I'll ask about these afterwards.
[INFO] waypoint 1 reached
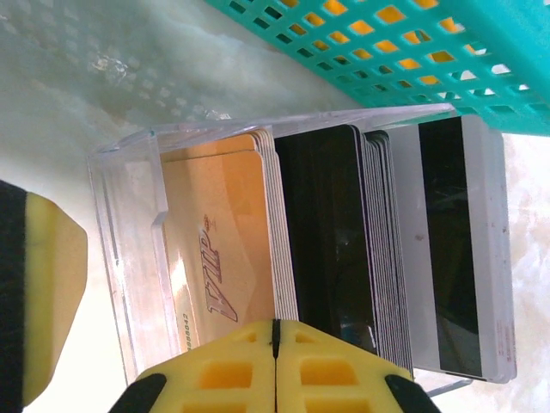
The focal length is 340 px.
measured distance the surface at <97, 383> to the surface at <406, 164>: 5.5in
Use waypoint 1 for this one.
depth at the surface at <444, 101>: 5.0in
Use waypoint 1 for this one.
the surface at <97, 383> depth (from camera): 5.0in
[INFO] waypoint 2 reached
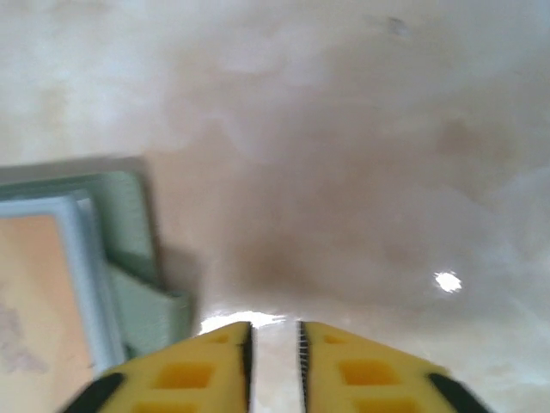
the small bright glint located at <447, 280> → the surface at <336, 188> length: 1.7in
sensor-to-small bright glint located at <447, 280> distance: 4.0in
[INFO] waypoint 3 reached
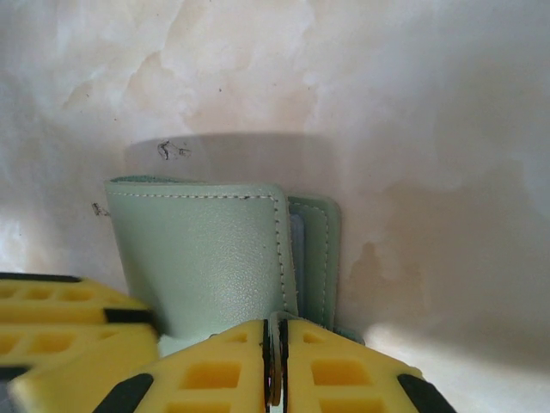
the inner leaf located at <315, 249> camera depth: 3.8in
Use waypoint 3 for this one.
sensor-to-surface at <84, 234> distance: 6.2in
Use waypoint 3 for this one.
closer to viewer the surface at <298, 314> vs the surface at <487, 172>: the surface at <487, 172>
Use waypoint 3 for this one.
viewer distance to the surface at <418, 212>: 3.3in
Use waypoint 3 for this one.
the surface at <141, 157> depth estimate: 4.9in
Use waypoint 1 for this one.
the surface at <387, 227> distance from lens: 4.1in
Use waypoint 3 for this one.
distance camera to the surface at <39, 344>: 3.7in
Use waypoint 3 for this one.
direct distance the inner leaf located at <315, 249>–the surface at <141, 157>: 2.9in
